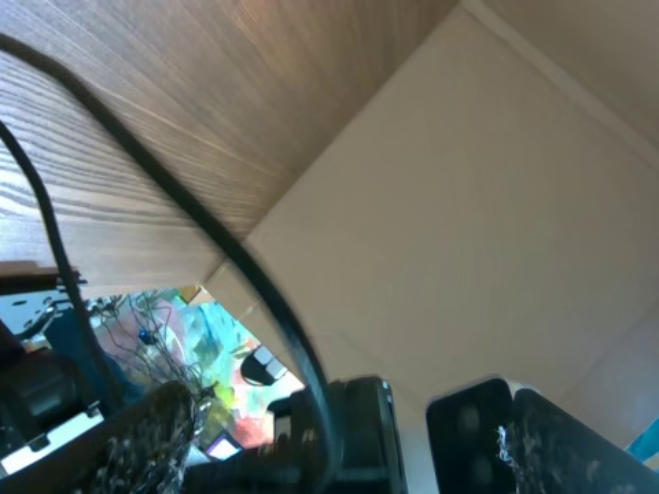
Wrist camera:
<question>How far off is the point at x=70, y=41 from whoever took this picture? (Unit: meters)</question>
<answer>0.331</answer>
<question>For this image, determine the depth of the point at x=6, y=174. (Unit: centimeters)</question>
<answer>37.7</answer>
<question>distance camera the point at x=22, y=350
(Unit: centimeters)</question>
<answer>41.6</answer>
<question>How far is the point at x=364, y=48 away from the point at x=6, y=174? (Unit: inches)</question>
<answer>19.7</answer>
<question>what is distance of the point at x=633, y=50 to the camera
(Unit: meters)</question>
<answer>0.612</answer>
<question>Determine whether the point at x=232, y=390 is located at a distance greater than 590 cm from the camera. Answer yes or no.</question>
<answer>no</answer>
